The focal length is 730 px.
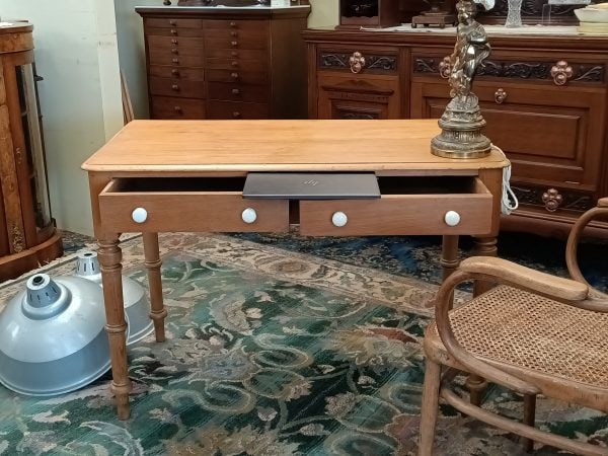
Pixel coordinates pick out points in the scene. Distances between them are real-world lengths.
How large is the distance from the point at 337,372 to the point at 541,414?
2.18ft

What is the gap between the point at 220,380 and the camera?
2463 mm

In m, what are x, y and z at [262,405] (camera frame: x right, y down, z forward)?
(-0.13, 0.56, 2.30)

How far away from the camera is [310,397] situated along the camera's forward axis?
235cm

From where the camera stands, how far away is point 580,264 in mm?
3529

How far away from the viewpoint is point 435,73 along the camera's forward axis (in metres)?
3.40

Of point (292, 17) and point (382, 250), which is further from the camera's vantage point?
point (292, 17)

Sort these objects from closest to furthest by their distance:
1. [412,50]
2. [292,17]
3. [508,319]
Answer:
[508,319] < [412,50] < [292,17]

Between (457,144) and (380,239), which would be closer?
(457,144)

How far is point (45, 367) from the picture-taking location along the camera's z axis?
2363mm

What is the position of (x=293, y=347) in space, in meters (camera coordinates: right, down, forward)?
(-0.04, 0.43, 2.68)

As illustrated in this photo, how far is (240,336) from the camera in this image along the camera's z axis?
9.05 feet

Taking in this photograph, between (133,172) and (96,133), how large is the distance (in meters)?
1.94

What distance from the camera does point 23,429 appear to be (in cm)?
221

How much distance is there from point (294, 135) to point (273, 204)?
17.3 inches

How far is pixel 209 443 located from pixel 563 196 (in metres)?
1.97

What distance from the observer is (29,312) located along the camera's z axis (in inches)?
95.0

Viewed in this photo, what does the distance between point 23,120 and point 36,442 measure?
1.79 metres

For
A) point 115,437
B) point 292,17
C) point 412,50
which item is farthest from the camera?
point 292,17

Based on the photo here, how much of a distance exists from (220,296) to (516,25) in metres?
1.97

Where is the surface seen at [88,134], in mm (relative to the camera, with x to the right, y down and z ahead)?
(-1110, -483, 3787)

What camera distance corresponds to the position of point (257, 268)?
134 inches

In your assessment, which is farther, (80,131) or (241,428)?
(80,131)
